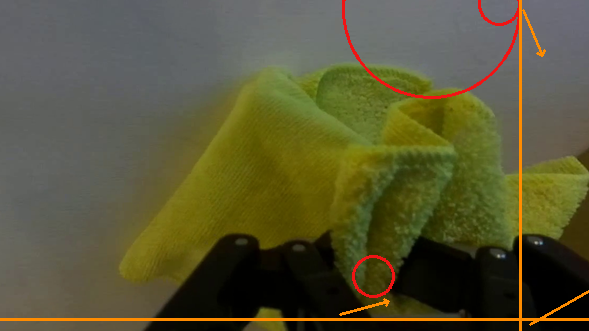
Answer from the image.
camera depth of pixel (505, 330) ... 0.082 metres
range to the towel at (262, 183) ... 0.177 metres
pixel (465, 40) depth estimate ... 0.207 metres
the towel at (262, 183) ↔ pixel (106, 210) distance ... 0.096 metres
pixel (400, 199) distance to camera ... 0.136 metres
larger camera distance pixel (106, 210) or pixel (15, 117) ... Pixel (106, 210)
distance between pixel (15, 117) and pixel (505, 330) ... 0.208 metres
